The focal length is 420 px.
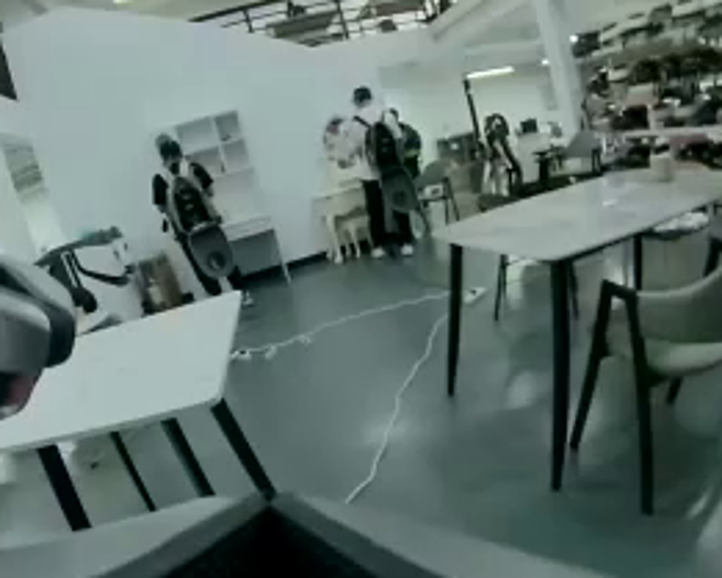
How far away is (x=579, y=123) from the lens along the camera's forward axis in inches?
171.65

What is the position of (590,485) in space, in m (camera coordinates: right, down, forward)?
(0.794, 0.648, 1.311)

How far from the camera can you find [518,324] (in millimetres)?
2459

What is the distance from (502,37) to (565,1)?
1.26m

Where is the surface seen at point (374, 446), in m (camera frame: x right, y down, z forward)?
(0.071, 0.664, 1.730)

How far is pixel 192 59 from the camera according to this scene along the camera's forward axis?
4012 mm

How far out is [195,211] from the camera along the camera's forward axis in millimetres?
3333

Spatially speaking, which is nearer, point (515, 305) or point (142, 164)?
point (515, 305)

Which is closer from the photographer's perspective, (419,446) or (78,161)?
(419,446)

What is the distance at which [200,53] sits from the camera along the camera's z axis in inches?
159.24

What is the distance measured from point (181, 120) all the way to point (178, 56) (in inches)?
29.90

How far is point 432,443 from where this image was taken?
1688 millimetres

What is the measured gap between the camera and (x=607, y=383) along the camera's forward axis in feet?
5.84

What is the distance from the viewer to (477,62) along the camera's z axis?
5534mm

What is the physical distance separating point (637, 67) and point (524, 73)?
7.476 ft

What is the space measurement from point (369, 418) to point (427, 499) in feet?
1.82

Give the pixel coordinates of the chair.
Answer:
(715, 313)

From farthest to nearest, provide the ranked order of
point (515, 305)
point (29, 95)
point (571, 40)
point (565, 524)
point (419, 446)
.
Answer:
point (571, 40) > point (29, 95) > point (515, 305) > point (419, 446) > point (565, 524)
